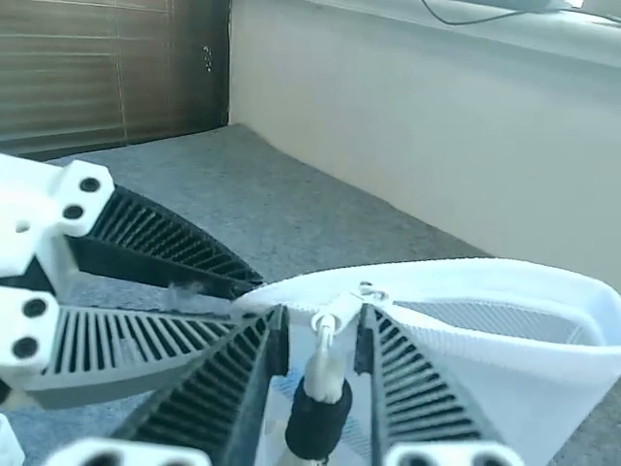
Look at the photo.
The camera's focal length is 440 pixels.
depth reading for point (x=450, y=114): 52.2 cm.
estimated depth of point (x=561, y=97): 43.8 cm.
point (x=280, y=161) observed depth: 69.1 cm.
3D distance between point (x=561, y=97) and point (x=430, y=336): 40.1 cm.
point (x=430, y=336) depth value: 13.7 cm.
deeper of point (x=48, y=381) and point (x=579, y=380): Point (x=579, y=380).
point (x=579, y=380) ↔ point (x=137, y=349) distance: 13.9 cm.
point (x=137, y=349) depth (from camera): 12.3 cm.
